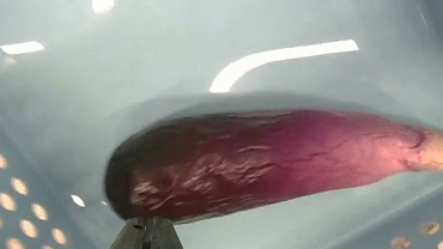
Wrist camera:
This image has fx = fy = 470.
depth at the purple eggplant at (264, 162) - 204 millimetres
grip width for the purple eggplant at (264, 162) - 40 millimetres
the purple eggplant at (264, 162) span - 153 millimetres
